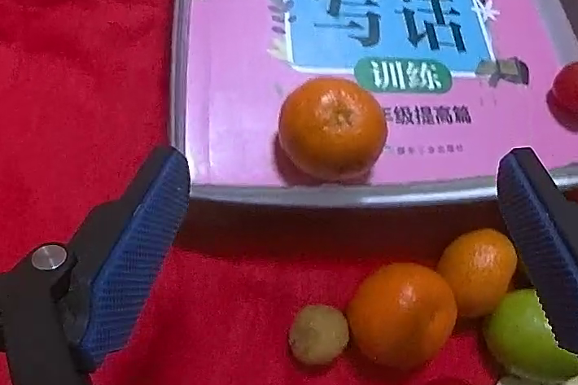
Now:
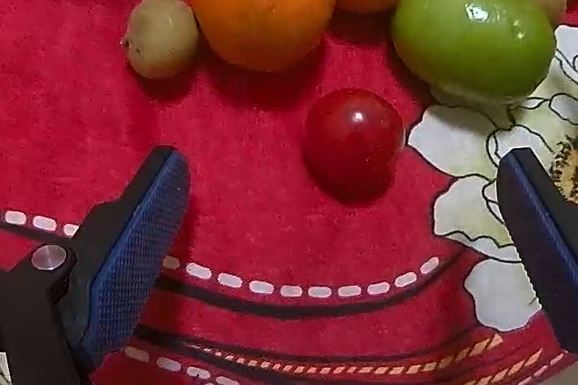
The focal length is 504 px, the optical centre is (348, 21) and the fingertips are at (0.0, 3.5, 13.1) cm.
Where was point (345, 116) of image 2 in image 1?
out of view
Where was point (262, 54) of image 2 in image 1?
[401, 362]
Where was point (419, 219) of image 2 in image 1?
out of view
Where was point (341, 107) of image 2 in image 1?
out of view
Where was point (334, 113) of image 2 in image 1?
out of view
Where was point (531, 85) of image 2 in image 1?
[576, 372]
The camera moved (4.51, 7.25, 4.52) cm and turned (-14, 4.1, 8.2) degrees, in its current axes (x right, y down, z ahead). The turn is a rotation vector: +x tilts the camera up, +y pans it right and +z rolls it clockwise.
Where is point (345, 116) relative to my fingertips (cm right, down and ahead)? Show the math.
Same point in image 1: out of view, so can't triangulate
Depth ~ 13.5 cm
Right of the camera = (x - centre x) * depth / focal length = (345 - 348) * 13.5 / 504 = -0.1 cm
Down from the camera = (y - centre y) * depth / focal length = (116 - 21) * 13.5 / 504 = 2.5 cm
From the fingertips = (right, down, depth) - fingertips = (-0.1, 2.5, 13.5) - (0.0, 3.5, 13.1) = (-0.1, -1.0, 0.4) cm
Would closing now pinch that exact spot? maybe
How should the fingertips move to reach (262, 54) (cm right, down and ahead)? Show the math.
Same point in image 1: (401, 362)
Lens distortion: too large to triangulate
Depth ~ 13.4 cm
Right of the camera = (x - centre x) * depth / focal length = (262 - 348) * 13.4 / 504 = -2.3 cm
Down from the camera = (y - centre y) * depth / focal length = (54 - 21) * 13.4 / 504 = 0.9 cm
From the fingertips = (right, down, depth) - fingertips = (-2.3, 0.9, 13.4) - (0.0, 3.5, 13.1) = (-2.3, -2.6, 0.3) cm
Would closing now pinch that exact spot? no
